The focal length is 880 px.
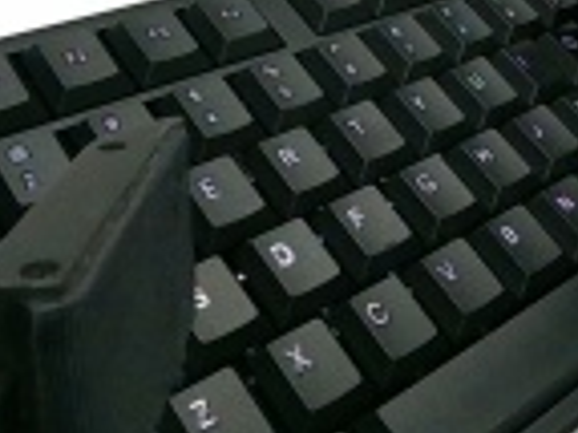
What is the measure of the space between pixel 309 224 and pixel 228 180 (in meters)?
0.019

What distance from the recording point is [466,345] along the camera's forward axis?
17.4cm

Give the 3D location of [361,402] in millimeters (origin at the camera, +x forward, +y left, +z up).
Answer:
(160, -13, -33)

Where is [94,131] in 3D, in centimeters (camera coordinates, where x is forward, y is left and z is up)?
(17.3, 3.7, 1.7)

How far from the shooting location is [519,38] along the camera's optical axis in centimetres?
22.9

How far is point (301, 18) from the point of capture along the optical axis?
0.212m

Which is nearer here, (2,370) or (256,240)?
(2,370)

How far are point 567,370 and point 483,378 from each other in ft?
0.063

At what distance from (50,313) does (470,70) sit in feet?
0.529

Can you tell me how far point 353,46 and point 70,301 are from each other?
14.7 centimetres

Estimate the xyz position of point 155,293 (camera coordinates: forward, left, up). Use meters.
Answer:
(0.091, 0.013, -0.007)

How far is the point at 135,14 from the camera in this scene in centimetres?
19.7

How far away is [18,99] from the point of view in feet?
0.568

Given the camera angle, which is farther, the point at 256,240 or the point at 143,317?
the point at 256,240

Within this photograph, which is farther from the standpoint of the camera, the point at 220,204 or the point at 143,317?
the point at 220,204

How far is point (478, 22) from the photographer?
22.2 centimetres

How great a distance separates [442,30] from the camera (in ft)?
0.715

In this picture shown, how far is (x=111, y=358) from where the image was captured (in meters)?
0.078

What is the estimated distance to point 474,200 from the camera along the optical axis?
18.7cm

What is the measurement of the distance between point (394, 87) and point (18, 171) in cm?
8.7

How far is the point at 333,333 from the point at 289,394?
17mm
